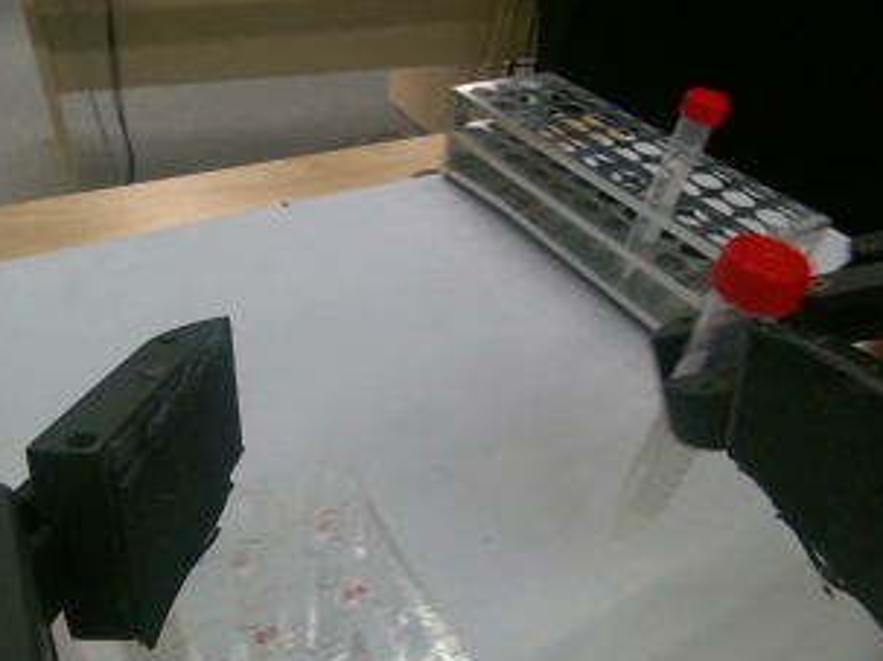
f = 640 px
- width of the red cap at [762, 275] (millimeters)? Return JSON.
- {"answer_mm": 20}
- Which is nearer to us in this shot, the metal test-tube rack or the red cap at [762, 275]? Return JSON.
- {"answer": "red cap"}
